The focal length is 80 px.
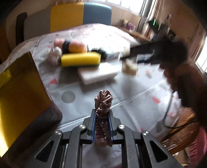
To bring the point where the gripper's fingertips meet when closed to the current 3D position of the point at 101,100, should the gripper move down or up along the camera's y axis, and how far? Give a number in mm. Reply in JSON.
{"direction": "up", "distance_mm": 21}

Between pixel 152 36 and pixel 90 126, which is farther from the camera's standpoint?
pixel 152 36

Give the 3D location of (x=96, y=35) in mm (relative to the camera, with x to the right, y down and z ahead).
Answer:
(-37, -377, 452)

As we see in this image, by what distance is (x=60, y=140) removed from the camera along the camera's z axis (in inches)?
2.14

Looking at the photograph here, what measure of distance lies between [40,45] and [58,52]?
0.296m

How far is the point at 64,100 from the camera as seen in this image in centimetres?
15.2

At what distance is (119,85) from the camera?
207 mm

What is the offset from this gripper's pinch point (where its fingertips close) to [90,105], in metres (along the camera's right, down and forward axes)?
(-0.022, -0.003, 0.027)

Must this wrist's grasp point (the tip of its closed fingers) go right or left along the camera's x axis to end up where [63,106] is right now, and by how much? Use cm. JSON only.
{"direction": "left", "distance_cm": 7.7}

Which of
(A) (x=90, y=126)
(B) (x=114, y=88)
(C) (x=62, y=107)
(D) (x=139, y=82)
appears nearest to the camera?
(A) (x=90, y=126)

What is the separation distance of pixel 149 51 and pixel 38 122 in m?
0.224

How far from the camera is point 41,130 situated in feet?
0.295

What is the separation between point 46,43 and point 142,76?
52.8 cm

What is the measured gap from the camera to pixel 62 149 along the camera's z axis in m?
0.051

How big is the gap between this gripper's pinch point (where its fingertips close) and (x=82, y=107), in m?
0.043

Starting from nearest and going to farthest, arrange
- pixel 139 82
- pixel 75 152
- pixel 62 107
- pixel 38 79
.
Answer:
pixel 75 152 → pixel 38 79 → pixel 62 107 → pixel 139 82

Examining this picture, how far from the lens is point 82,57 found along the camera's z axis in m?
0.183

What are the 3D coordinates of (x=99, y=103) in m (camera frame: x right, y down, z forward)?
(-0.003, 0.019, 0.112)

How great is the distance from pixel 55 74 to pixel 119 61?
0.232 m

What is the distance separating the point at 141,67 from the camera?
0.294 meters

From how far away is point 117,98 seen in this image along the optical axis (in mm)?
180

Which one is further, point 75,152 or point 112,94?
point 112,94

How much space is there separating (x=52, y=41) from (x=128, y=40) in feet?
1.684

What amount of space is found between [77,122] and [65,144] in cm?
7.2

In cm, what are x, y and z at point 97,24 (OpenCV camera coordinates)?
(-4.2, -65.1, 58.4)

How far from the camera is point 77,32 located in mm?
483

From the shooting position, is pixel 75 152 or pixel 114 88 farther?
pixel 114 88
